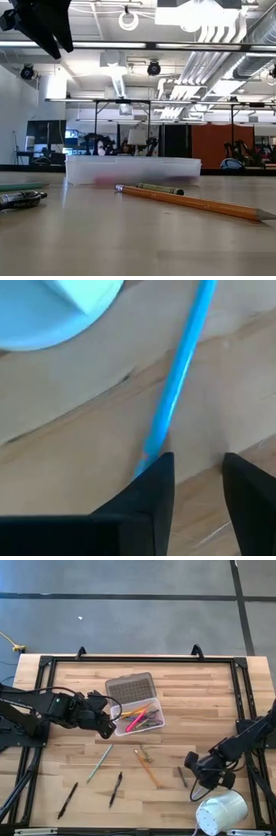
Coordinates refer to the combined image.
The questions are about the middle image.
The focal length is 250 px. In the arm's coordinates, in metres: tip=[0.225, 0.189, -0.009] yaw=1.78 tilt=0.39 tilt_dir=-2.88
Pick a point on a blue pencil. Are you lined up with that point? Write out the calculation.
Blue pencil: pixel (175, 387)
Where the gripper would land: (198, 459)
Error right in the image ≈ -0.011 m
Error up in the image ≈ 0.033 m
Image right, in the arm's axes = (cos(yaw), sin(yaw)) = (cos(1.78), sin(1.78)) = (-0.208, 0.978)
Image up, in the arm's axes = (-sin(yaw), cos(yaw)) = (-0.978, -0.208)
Move = error right · image right + error up · image up = -0.011 · (-0.208, 0.978) + 0.033 · (-0.978, -0.208) = (-0.030, -0.018) m
Target = tip + move = (0.225, 0.189) + (-0.030, -0.018) = (0.195, 0.171) m
Length of the move = √((-0.030)² + (-0.018)²) = 0.035 m
Lined up (within 0.02 m)? 0.035 ≥ 0.02, so no
